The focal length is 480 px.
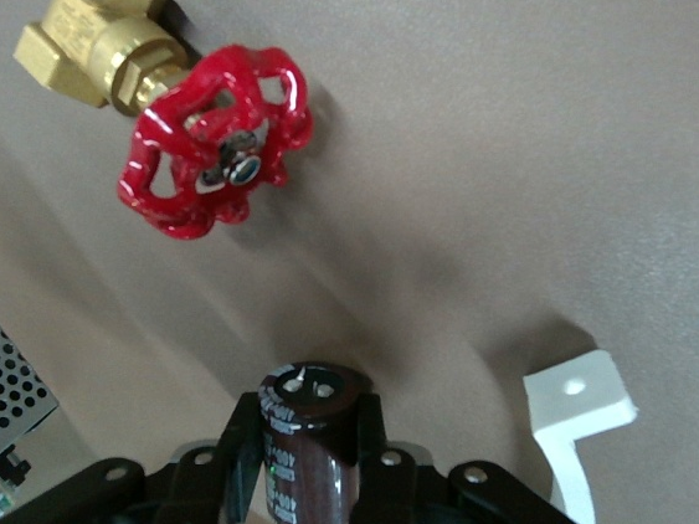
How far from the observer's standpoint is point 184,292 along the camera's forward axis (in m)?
0.161

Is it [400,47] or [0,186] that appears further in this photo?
[0,186]

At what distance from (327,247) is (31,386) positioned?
0.432 ft

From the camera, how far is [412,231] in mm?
140

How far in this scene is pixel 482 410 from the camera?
6.17 inches

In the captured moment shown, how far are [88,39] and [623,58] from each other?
0.129m

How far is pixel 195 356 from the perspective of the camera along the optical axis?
0.169 meters

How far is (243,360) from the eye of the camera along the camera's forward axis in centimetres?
16.6

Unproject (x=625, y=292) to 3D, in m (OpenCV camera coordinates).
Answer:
(0.077, 0.009, 0.136)

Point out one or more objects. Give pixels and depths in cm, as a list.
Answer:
- red-handled valve (186,116): 9.4 cm

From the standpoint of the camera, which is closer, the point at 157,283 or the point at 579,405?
the point at 579,405

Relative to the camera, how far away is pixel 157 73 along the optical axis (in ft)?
0.371

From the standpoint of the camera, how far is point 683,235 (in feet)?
0.421

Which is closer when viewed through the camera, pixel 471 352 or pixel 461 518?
pixel 461 518

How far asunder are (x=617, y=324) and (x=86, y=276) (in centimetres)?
17.1

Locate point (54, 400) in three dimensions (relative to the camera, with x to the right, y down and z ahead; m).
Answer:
(-0.117, 0.055, 0.187)

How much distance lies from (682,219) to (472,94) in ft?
0.211

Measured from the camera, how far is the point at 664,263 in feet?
0.432
